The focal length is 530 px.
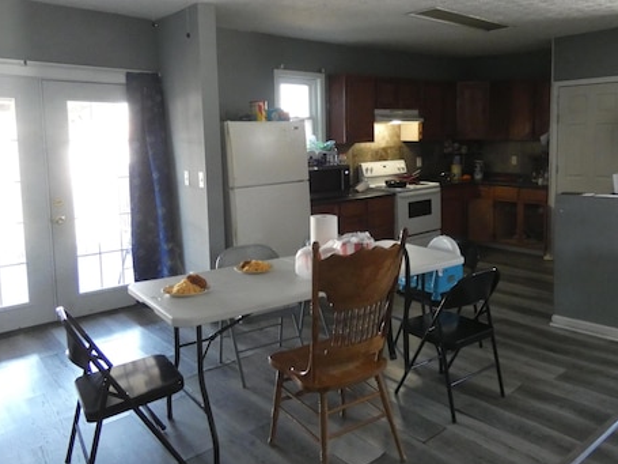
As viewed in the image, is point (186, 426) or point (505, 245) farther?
point (505, 245)

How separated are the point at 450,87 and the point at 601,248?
379 cm

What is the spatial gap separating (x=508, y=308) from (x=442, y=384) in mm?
1579

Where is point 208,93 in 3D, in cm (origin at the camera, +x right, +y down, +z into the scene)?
(-79, -110, 421)

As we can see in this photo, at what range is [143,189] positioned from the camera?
480cm

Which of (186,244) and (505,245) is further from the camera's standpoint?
(505,245)

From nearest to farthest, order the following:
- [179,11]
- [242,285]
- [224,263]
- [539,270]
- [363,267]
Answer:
[363,267] < [242,285] < [224,263] < [179,11] < [539,270]

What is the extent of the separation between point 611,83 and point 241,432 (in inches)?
194

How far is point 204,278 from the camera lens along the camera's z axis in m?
2.90

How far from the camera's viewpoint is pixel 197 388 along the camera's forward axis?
10.9 feet

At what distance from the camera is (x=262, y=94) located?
533cm

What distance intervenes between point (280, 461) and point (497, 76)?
6.08 metres

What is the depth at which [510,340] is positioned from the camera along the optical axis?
3.74m

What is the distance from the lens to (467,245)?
11.3 ft

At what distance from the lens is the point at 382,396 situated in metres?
2.49

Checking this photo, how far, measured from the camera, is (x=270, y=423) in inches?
111

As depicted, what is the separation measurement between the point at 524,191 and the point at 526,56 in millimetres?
1855

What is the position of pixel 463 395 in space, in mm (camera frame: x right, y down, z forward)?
(885, 925, 3014)

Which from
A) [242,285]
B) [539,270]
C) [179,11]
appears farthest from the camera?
[539,270]

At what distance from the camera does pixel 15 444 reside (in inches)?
113

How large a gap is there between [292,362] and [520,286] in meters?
3.35

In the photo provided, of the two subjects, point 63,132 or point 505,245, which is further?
point 505,245

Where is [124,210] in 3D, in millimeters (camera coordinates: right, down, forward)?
(-1630, -203, 4875)
